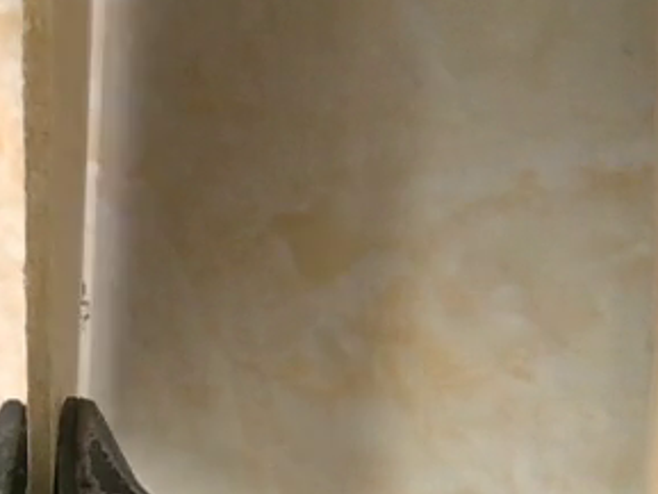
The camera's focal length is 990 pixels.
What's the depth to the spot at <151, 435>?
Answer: About 42.1 cm.
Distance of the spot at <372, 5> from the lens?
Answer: About 29.9 cm.
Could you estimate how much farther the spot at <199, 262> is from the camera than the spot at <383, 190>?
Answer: About 6.6 cm.
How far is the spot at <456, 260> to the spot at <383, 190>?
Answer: About 3.1 cm.
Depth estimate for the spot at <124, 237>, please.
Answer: About 40.5 cm.
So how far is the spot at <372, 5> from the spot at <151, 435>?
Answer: About 21.3 cm.
